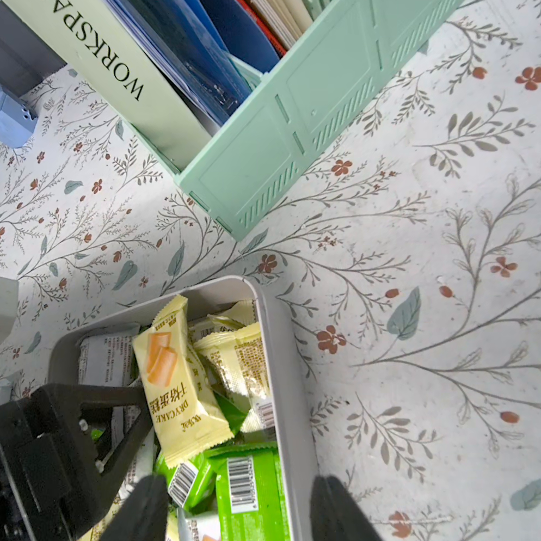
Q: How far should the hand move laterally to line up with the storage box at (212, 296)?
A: left: 2.2 centimetres
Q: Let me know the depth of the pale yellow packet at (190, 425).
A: about 21.2 centimetres
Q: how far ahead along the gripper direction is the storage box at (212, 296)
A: about 16.5 centimetres
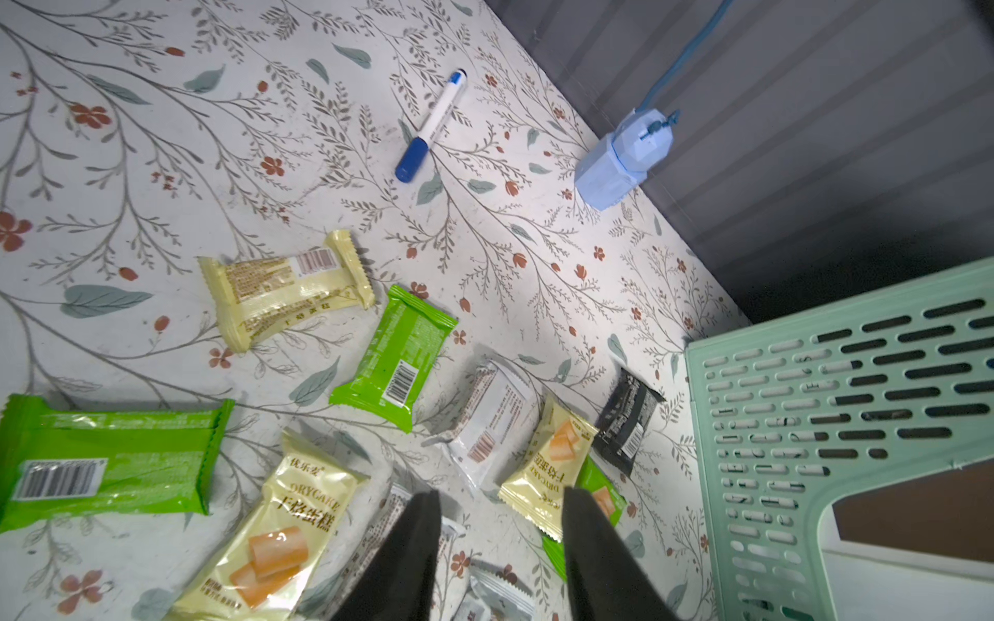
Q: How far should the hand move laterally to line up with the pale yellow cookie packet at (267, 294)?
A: left: 13.3 centimetres
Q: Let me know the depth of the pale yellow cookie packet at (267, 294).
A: about 20.3 centimetres
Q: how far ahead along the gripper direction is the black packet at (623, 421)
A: about 16.9 centimetres
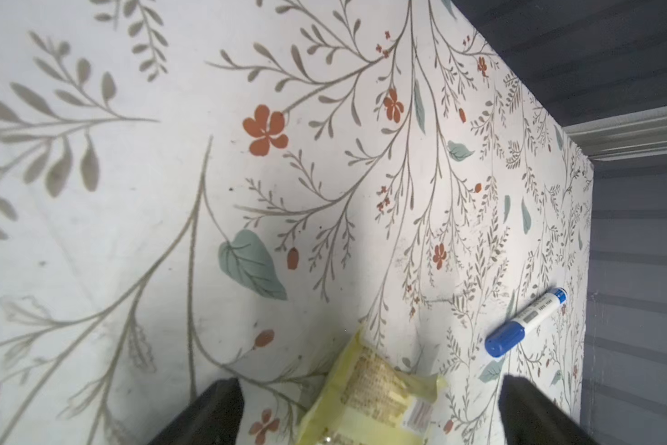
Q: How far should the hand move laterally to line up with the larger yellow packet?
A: right: 0.1 centimetres
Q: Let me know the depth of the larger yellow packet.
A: about 13.1 centimetres
